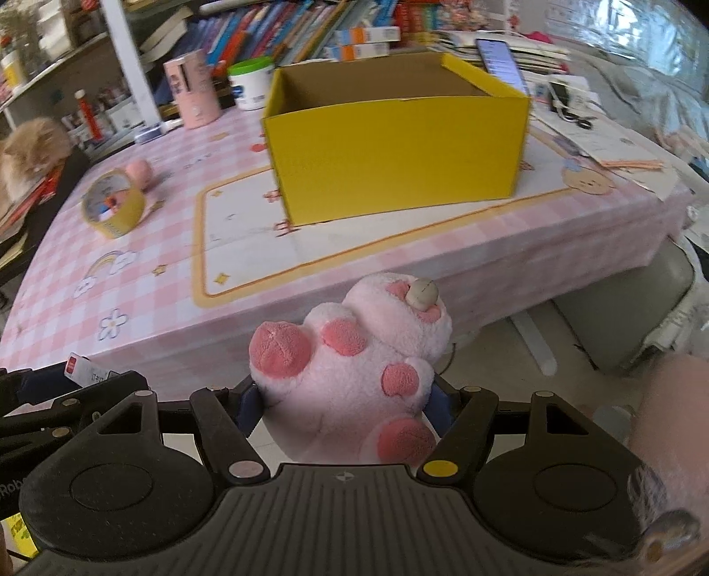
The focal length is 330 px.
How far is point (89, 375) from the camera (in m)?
0.129
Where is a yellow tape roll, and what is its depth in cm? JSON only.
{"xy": [111, 204], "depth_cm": 40.3}
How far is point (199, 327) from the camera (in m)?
0.268
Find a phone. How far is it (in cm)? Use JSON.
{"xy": [498, 60], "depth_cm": 46.8}
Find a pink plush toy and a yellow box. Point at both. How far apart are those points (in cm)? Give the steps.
Pink plush toy: pixel (345, 380), depth ≈ 10.6 cm
Yellow box: pixel (419, 129), depth ≈ 25.2 cm
Difference across the image ≈ 18.1 cm
Depth difference = 25.2 - 10.6 = 14.6 cm
Distance = √(difference across the image² + depth difference²) = √(18.1² + 14.6²) = 23.3 cm
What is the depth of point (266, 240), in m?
0.319
